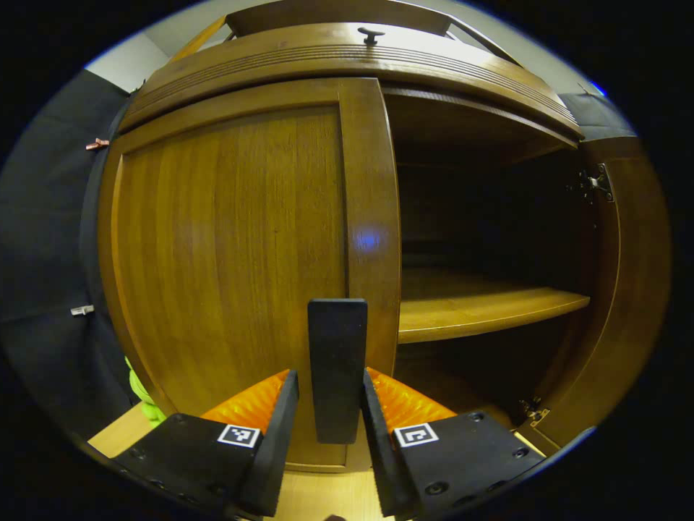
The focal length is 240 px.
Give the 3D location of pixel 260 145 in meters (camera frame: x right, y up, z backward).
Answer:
(-0.058, 0.092, -0.135)

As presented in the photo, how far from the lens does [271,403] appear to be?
0.09 m

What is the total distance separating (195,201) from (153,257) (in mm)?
68

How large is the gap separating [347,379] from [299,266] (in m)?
0.09

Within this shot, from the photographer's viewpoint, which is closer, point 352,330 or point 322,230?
point 352,330

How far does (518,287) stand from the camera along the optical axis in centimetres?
24.6

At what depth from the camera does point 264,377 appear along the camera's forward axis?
0.535ft

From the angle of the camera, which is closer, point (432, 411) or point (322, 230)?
point (432, 411)

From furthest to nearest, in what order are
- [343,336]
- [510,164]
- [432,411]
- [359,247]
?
1. [510,164]
2. [359,247]
3. [343,336]
4. [432,411]

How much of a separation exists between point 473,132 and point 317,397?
1.142 feet

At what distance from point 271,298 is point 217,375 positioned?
11.2 centimetres

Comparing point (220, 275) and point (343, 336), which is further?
point (220, 275)

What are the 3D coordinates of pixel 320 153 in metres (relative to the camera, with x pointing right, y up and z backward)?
(-0.016, 0.081, -0.137)

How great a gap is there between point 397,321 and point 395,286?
2.8cm

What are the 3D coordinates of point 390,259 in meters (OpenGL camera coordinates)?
(0.028, 0.001, -0.147)

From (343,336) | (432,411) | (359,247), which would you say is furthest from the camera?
(359,247)

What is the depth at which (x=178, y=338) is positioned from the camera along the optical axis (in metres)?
0.15

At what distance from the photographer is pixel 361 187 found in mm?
141

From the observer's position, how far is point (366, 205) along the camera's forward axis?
0.467 ft

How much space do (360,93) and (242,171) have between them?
10.9 cm

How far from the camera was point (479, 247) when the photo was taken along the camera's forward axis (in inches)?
18.98

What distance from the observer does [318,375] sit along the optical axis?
4.56 inches

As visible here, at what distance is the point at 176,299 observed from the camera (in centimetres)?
15.0
